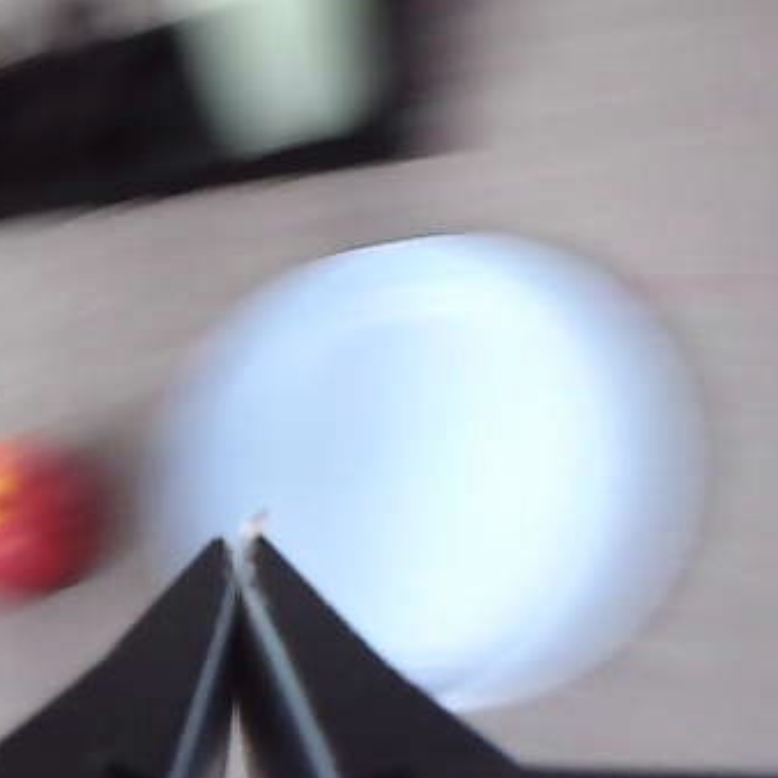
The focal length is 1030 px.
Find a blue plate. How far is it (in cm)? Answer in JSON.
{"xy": [433, 456], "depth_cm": 43.2}
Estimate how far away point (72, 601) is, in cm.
49.3
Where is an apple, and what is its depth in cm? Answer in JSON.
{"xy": [3, 523], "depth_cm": 45.0}
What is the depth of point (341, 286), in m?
0.47
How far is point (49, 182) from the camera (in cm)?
59.5
